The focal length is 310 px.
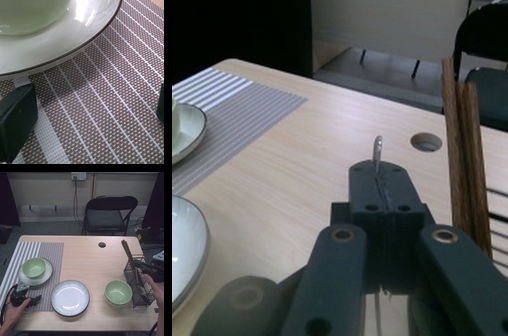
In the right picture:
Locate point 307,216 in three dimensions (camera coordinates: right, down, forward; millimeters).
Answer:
(-41, 61, 387)

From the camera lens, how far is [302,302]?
5.1 centimetres

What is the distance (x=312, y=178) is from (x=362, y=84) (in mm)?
1625

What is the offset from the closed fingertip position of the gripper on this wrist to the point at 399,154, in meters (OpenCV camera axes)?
(0.079, -0.026, 0.350)

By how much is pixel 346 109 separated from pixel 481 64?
1.198 meters

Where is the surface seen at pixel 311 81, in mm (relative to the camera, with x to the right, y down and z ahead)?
(-60, -183, 646)

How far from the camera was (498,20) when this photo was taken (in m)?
0.689

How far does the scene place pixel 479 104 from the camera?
947 millimetres

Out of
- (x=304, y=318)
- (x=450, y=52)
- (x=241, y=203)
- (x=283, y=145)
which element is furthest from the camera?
(x=450, y=52)

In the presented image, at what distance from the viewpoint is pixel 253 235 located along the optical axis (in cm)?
37.1

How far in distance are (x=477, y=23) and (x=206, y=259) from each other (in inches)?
29.99

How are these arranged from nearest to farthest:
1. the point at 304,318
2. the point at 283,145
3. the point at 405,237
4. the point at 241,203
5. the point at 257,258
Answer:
the point at 304,318 → the point at 405,237 → the point at 257,258 → the point at 241,203 → the point at 283,145

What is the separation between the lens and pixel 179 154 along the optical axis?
44.9cm

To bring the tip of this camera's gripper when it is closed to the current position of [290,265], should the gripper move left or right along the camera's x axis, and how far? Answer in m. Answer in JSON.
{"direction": "left", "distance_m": 0.067}

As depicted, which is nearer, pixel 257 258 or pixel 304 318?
pixel 304 318

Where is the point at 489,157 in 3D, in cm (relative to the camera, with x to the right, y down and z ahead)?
(22.1, -1.6, 44.4)

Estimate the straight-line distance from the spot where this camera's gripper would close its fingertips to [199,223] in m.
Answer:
0.296

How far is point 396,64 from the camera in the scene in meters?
2.110

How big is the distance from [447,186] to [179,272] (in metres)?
0.336

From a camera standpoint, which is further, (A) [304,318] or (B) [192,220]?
(B) [192,220]

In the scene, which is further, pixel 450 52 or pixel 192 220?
pixel 450 52

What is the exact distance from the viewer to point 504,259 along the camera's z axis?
1.071ft

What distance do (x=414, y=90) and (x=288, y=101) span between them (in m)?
1.437

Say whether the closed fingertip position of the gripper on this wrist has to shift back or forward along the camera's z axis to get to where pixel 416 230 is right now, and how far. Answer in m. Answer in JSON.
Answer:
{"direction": "back", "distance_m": 0.033}

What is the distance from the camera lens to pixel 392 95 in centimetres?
182.9

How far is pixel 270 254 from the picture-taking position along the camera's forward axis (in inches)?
13.82

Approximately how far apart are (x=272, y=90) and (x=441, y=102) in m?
1.349
